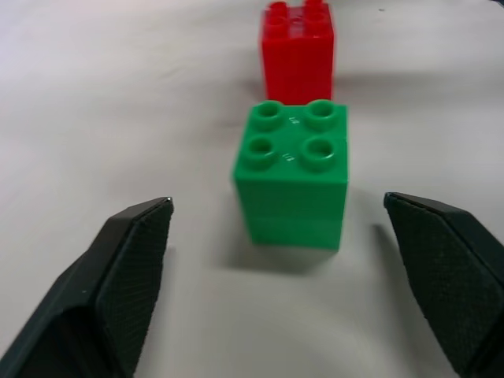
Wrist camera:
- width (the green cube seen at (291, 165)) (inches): 1.2
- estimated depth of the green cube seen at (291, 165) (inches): 3.4
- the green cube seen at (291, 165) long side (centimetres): 4.5
